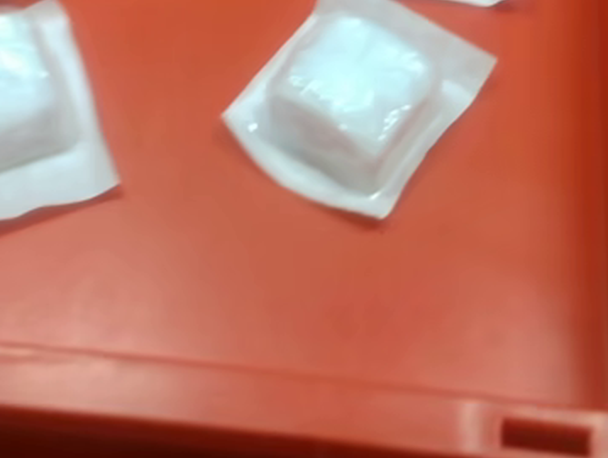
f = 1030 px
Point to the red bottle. not in view
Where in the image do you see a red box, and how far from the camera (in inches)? (x=287, y=413), 10 inches
